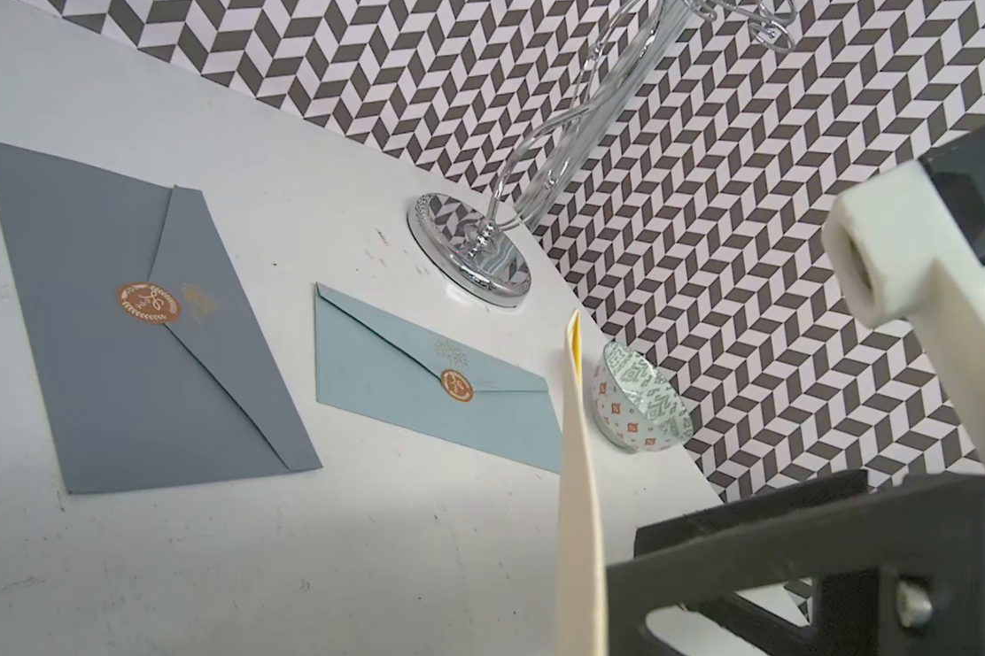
To push the round orange seal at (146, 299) off the farther of the photo's left and right edges, which side of it do I poke, left or right?
left

To approach the envelope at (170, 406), should a gripper at the image's centre head left or right in the picture?
left

Which side of the photo is the round orange seal not on, left or right?
right

